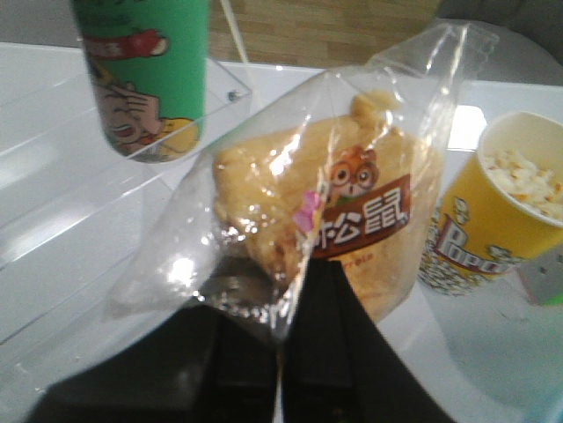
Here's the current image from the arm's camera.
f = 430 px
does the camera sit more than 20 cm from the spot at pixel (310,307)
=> no
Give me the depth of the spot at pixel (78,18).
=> 20.1 cm
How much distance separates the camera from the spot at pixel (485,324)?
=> 45.4 cm
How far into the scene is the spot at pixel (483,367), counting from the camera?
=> 42.7 cm
